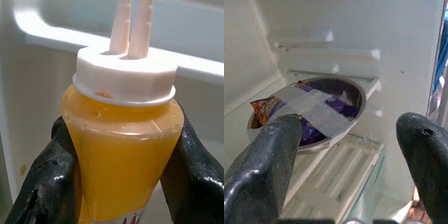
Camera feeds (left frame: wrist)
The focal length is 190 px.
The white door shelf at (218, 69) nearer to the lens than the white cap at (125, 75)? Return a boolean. False
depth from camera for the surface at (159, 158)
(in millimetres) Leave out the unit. 63
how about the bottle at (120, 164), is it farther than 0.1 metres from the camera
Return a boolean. False
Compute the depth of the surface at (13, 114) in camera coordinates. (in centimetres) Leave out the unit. 15.5
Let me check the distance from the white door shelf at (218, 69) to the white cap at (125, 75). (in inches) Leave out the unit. 4.0
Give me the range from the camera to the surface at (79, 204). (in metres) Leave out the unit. 0.071
